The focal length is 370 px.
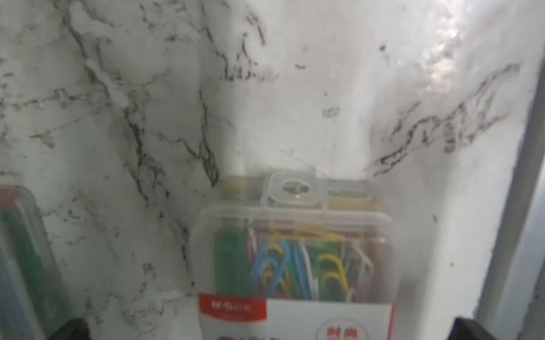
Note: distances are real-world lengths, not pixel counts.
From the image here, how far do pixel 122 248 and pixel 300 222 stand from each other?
6.7cm

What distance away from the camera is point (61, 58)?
93 millimetres

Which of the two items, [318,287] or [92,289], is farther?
[92,289]

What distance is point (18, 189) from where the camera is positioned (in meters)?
0.11

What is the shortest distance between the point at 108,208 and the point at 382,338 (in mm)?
85

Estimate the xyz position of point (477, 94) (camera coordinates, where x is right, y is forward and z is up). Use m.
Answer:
(0.050, 0.090, 0.018)

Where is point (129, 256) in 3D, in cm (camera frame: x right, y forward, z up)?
(-4.7, 12.3, -2.6)

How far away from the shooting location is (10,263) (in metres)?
0.11

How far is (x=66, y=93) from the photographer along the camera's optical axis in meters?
0.10

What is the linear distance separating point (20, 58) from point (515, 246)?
0.478 feet

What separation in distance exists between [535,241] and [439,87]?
0.05 metres

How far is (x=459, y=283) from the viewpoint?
11.8cm

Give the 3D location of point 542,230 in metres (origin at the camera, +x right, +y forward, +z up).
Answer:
(0.075, 0.107, -0.015)

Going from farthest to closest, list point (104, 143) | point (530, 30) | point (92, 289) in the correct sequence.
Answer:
point (92, 289), point (104, 143), point (530, 30)

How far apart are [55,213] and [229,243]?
0.07m

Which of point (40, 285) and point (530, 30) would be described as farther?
point (40, 285)

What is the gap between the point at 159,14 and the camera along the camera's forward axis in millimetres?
86

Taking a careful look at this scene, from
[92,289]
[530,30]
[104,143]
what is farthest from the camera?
[92,289]

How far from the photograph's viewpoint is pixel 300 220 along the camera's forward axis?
88 mm

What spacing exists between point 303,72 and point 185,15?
3.2 centimetres

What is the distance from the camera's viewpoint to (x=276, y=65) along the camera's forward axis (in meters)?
0.09

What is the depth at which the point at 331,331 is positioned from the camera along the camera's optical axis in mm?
97

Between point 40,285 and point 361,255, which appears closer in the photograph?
point 361,255
